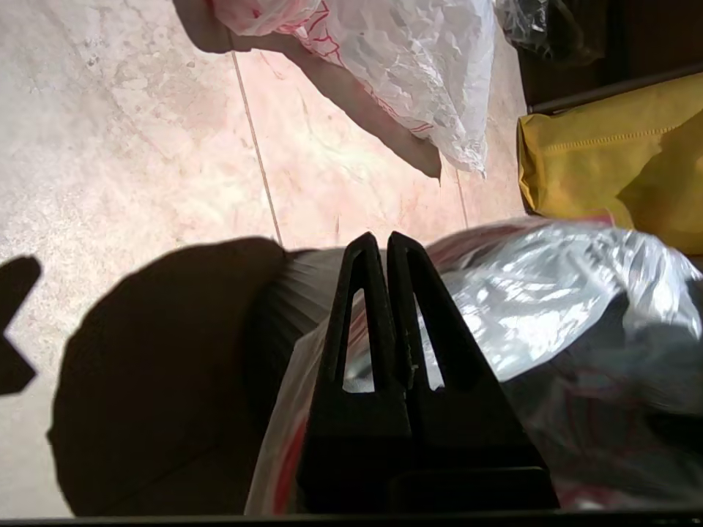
viewer distance to the spot at pixel (449, 65) (centimetres): 40.1
the spot at pixel (231, 250) observed depth (centimetres): 41.6
more remote of the spot at pixel (285, 249) and the spot at pixel (146, 377): spot at pixel (285, 249)
Euclidean distance the spot at pixel (67, 116) to the spot at pixel (285, 249) (centimetres): 20.7
depth at the spot at pixel (30, 339) (centimetres): 31.5
